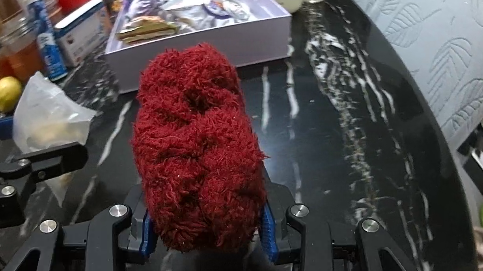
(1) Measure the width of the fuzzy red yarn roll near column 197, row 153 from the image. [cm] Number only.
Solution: 4.2
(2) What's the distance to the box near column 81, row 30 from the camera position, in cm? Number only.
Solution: 36.0
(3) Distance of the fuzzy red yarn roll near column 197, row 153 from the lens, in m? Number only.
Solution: 0.078
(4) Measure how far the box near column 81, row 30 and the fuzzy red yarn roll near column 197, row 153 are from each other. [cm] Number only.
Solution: 37.8
